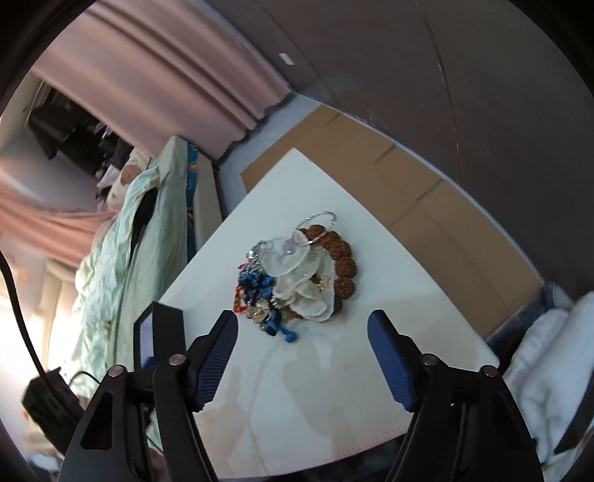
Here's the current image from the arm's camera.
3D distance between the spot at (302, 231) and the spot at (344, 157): 78.2 centimeters
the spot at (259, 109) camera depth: 137.2 centimeters
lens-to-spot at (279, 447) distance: 16.6 centimeters
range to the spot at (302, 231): 22.7 centimeters
